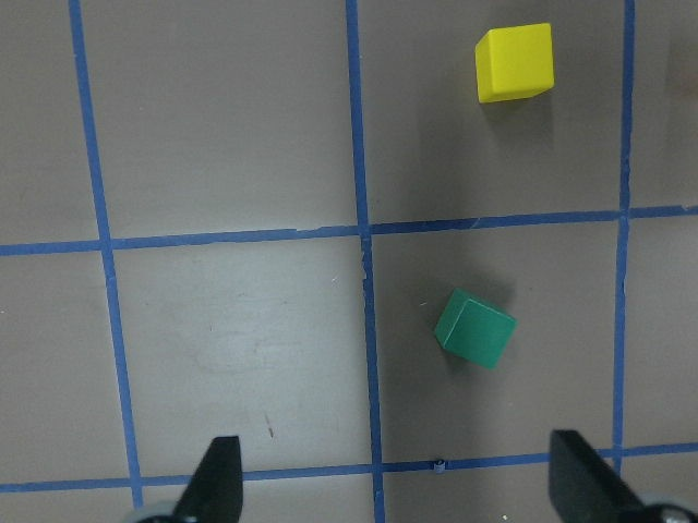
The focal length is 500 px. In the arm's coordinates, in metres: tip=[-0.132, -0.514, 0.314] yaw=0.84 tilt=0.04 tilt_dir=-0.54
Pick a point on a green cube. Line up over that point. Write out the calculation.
Green cube: at (473, 329)
Spot straight below the gripper: (363, 276)
Offset right in the picture ≈ 0.093 m
Offset up in the picture ≈ -0.039 m
Picture right, in the arm's axes = (cos(yaw), sin(yaw)) = (cos(0.84), sin(0.84)) = (0.667, 0.745)
Picture up, in the arm's axes = (-sin(yaw), cos(yaw)) = (-0.745, 0.667)
Move = offset right × picture right + offset up × picture up = 0.093 × (0.667, 0.745) + (-0.039) × (-0.745, 0.667) = (0.091, 0.043) m
New position = tip + move = (-0.132, -0.514) + (0.091, 0.043) = (-0.041, -0.471) m
Distance to move = √(0.091² + 0.043²) = 0.101 m
Lined up already (within 0.02 m)? 0.101 ≥ 0.02, so no
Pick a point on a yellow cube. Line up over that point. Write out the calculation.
Yellow cube: at (513, 55)
Spot straight below the gripper: (363, 276)
Offset right in the picture ≈ 0.119 m
Offset up in the picture ≈ 0.187 m
Picture right, in the arm's axes = (cos(yaw), sin(yaw)) = (cos(0.84), sin(0.84)) = (0.667, 0.745)
Picture up, in the arm's axes = (-sin(yaw), cos(yaw)) = (-0.745, 0.667)
Move = offset right × picture right + offset up × picture up = 0.119 × (0.667, 0.745) + 0.187 × (-0.745, 0.667) = (-0.060, 0.213) m
New position = tip + move = (-0.132, -0.514) + (-0.060, 0.213) = (-0.192, -0.301) m
Distance to move = √((-0.060)² + 0.213²) = 0.221 m
Lined up already (within 0.02 m)? 0.221 ≥ 0.02, so no
